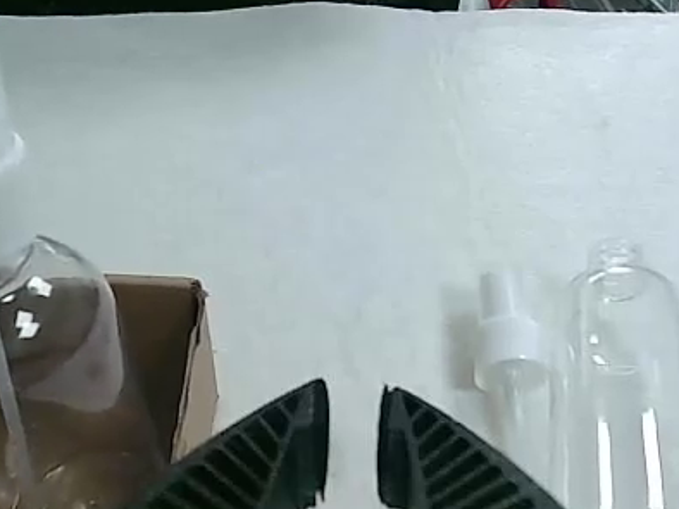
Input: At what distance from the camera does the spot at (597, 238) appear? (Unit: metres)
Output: 0.300 meters, roughly.
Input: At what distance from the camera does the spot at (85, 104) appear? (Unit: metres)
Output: 0.358 meters, roughly.
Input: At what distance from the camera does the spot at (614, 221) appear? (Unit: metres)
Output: 0.307 meters, roughly.
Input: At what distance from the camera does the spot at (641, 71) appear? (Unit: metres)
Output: 0.384 meters, roughly.
